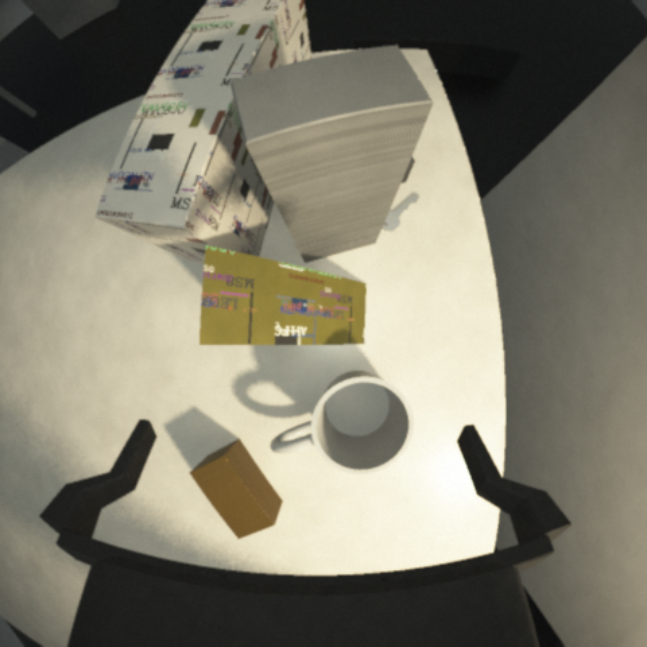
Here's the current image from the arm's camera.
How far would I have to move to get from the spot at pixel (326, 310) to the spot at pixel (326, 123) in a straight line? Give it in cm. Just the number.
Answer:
16.2
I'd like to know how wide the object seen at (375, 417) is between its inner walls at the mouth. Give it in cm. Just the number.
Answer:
6.5
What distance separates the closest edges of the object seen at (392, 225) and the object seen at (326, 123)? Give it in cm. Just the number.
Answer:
0.9
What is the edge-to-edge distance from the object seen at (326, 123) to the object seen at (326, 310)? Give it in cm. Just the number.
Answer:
1.6
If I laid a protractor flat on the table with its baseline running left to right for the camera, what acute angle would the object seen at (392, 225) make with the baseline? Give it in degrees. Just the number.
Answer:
52
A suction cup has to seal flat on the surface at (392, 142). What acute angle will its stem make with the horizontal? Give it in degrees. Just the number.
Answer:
0
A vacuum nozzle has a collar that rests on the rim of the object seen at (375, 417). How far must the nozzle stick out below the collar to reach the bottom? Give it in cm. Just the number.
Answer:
6.6
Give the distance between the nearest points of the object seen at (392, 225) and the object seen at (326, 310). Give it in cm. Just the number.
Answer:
5.3
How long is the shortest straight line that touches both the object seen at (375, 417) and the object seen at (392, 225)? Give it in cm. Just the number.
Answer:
12.8
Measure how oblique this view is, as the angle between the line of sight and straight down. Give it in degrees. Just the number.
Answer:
3
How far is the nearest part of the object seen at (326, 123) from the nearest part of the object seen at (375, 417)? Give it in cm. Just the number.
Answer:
10.0
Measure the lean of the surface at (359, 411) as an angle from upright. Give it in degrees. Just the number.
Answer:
90
